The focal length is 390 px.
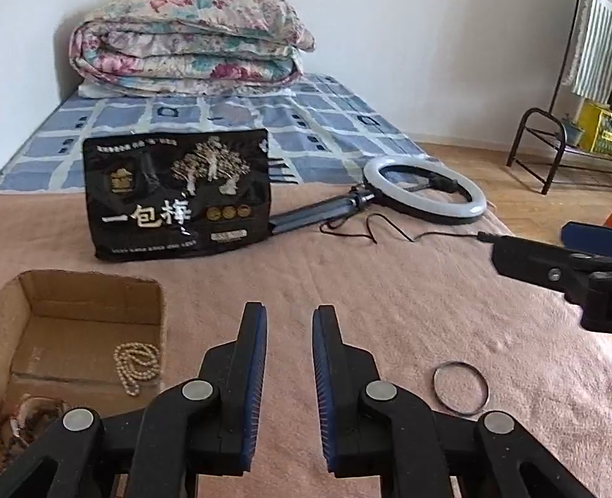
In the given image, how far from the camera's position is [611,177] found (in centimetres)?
226.6

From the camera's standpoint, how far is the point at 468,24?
1.621 meters

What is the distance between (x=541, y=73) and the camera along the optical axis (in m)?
1.886

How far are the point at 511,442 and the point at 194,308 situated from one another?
1.266 ft

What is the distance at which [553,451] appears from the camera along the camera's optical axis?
1.004ft

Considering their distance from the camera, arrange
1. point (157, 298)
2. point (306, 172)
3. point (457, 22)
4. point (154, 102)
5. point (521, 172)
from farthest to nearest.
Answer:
point (521, 172) → point (457, 22) → point (154, 102) → point (306, 172) → point (157, 298)

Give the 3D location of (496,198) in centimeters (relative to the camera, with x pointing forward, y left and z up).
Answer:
(158.2, -85.7, 21.0)

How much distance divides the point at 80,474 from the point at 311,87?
1.452m

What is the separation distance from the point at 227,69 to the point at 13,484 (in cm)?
118.7

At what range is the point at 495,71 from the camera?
1.821 m

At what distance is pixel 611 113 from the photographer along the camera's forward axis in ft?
5.405

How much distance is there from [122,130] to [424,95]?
1.543m

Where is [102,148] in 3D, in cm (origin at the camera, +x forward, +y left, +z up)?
(39.4, 23.5, 11.3)

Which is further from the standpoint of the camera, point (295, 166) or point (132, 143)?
point (295, 166)

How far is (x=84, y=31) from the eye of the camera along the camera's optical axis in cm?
81.9

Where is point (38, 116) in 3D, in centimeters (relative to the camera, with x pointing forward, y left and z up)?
(79.3, 69.7, 33.4)

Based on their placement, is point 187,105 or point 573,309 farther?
point 187,105

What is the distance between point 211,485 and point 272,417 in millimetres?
84

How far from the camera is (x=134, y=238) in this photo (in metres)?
0.439

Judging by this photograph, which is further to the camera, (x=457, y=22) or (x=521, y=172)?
(x=521, y=172)

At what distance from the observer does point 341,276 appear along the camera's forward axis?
496mm

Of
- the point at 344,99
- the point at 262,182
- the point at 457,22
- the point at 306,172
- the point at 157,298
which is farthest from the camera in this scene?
the point at 457,22

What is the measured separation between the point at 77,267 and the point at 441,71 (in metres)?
1.902
